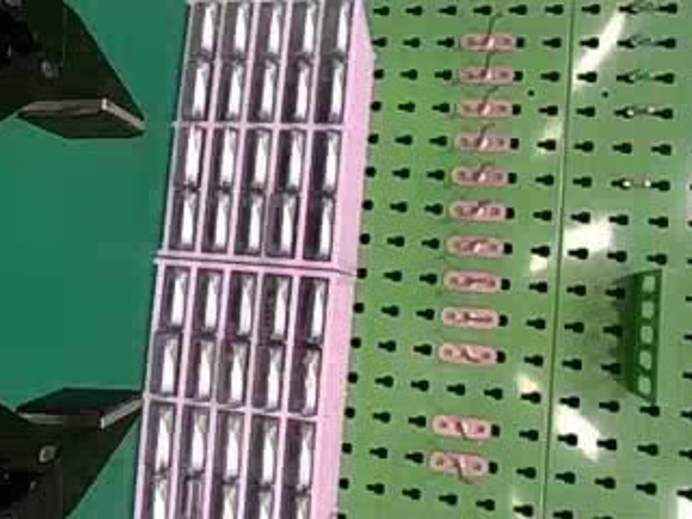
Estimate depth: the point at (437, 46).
About 68.1 centimeters.
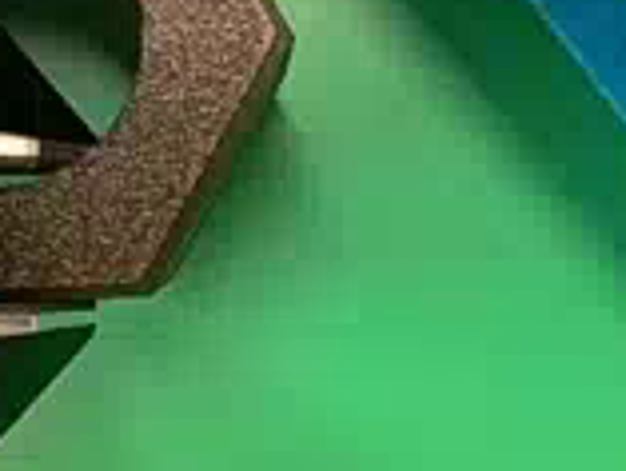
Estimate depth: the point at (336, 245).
About 22.1 centimeters.
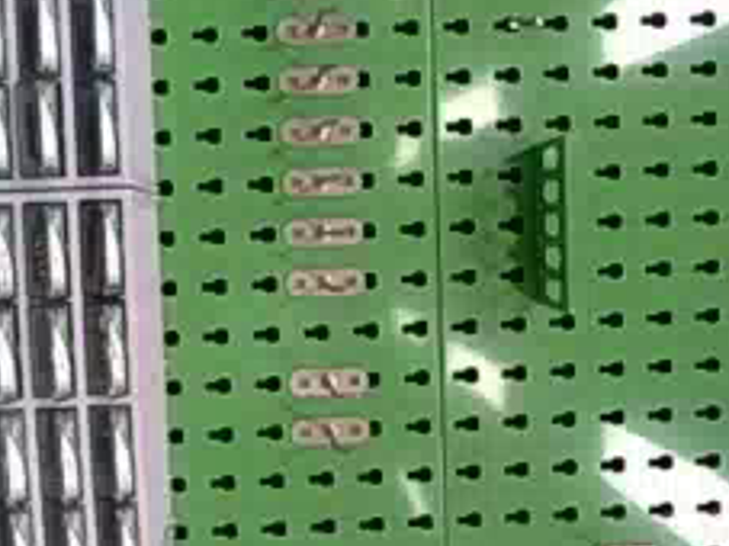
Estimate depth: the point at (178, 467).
About 67.8 centimeters.
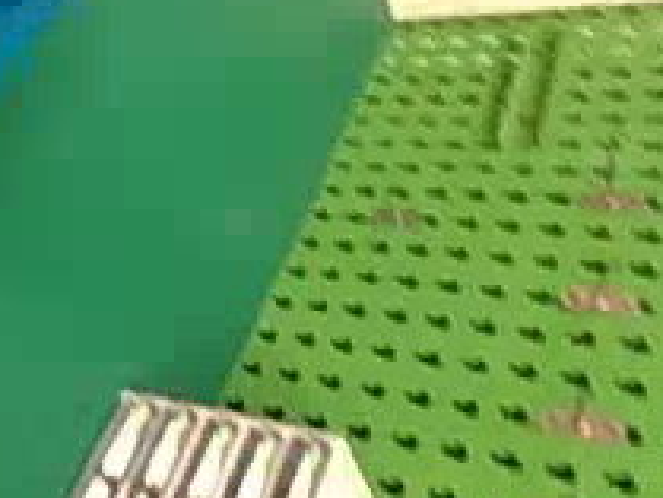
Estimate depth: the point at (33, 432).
About 51.9 centimeters.
